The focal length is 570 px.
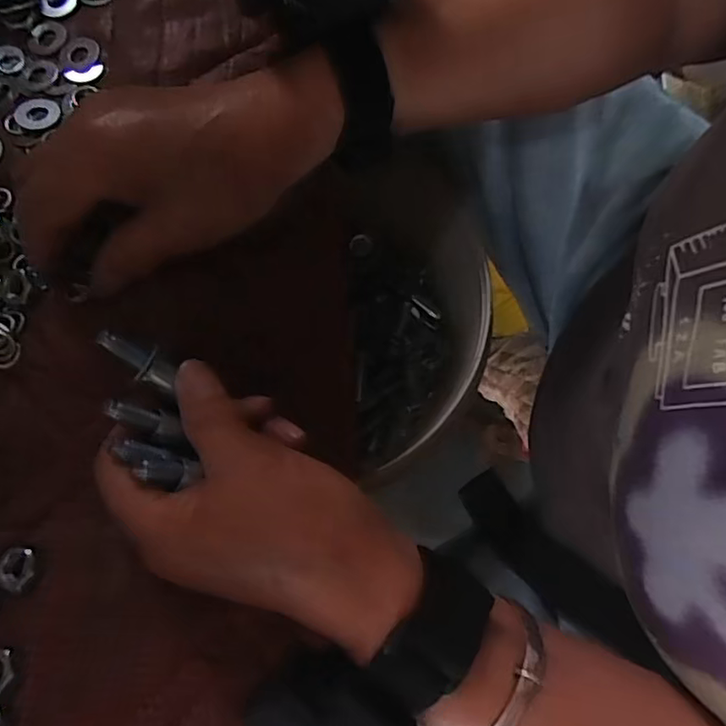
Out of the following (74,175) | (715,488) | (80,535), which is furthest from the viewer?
(80,535)

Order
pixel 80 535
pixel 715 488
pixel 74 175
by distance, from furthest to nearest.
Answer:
pixel 80 535
pixel 74 175
pixel 715 488

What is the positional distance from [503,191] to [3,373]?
1.025 ft

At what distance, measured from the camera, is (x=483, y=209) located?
406 millimetres

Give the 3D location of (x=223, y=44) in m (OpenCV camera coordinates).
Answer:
(-0.073, -0.165, 0.292)

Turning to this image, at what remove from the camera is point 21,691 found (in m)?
0.20

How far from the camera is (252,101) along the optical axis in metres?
0.21

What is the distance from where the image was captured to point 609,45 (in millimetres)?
258

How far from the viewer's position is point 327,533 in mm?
187

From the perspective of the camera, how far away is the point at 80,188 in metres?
0.21

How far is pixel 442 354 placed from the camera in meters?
0.50

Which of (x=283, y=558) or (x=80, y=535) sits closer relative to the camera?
(x=283, y=558)

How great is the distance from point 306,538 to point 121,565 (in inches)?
3.73

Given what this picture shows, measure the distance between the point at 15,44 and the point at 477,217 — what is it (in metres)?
0.30

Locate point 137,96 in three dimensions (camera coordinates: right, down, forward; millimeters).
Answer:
(-90, -107, 223)

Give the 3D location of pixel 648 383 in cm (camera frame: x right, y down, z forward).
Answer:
(10.6, 0.8, 21.9)

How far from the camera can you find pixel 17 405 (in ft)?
0.78

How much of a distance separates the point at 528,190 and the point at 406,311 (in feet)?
0.55

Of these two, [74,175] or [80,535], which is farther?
[80,535]

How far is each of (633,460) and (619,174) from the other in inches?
8.56

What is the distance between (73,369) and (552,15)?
0.25 meters

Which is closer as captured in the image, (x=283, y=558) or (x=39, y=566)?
(x=283, y=558)

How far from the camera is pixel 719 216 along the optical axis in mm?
206
